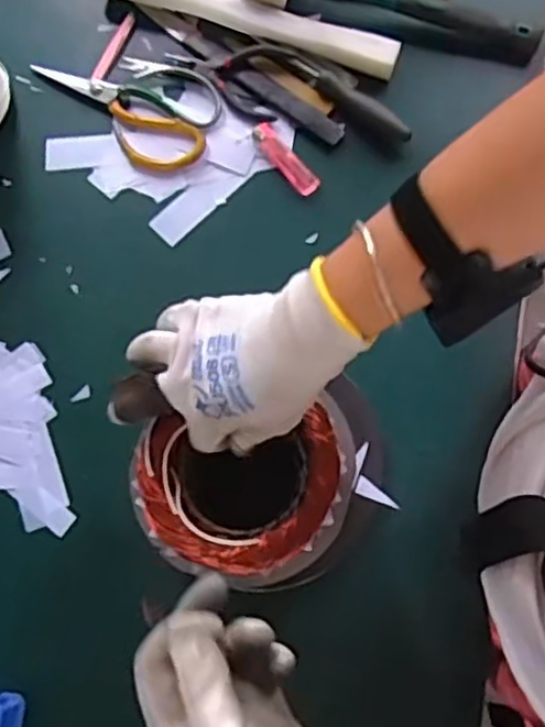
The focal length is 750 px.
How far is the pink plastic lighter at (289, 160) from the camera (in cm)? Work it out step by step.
Opposite edges: (255, 125), (312, 195)
Physical size ≈ 8.4 cm
Apparent size = √((312 - 255)² + (195 - 125)²) = 90 px
Distance = focal length · physical size / apparent size = 750 · 8.4 / 90 = 70.0 cm
